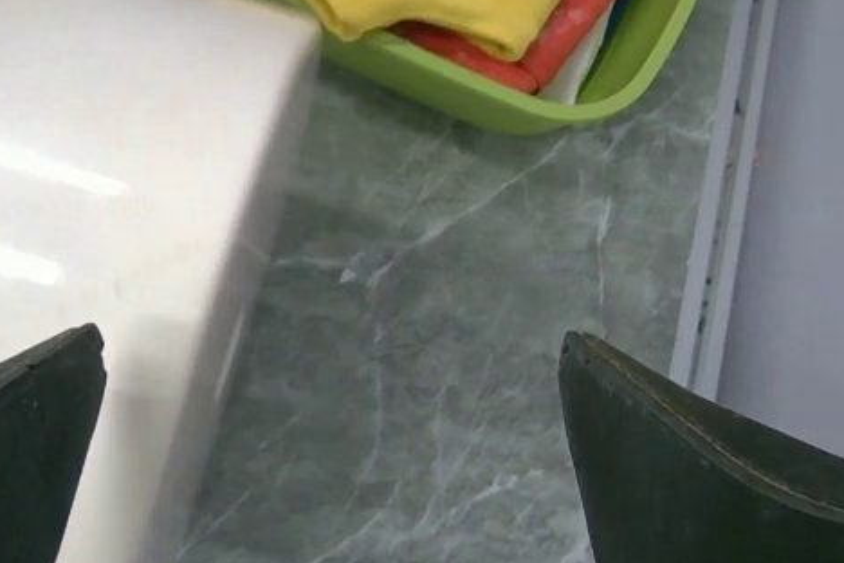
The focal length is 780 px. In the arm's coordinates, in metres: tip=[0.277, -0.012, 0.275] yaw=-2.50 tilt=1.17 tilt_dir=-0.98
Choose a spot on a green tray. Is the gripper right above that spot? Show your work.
Green tray: at (383, 55)
Where the gripper would land: (278, 436)
Offset right in the picture ≈ 0.046 m
Offset up in the picture ≈ 0.188 m
Picture right, in the arm's axes = (cos(yaw), sin(yaw)) = (cos(-2.50), sin(-2.50)) = (-0.801, -0.598)
Picture up, in the arm's axes = (-sin(yaw), cos(yaw)) = (0.598, -0.801)
Move = offset right × picture right + offset up × picture up = 0.046 × (-0.801, -0.598) + 0.188 × (0.598, -0.801) = (0.076, -0.178) m
New position = tip + move = (0.277, -0.012) + (0.076, -0.178) = (0.353, -0.190) m
Length of the move = √(0.076² + (-0.178)²) = 0.194 m
Lined up (within 0.02 m)? 0.194 ≥ 0.02, so no
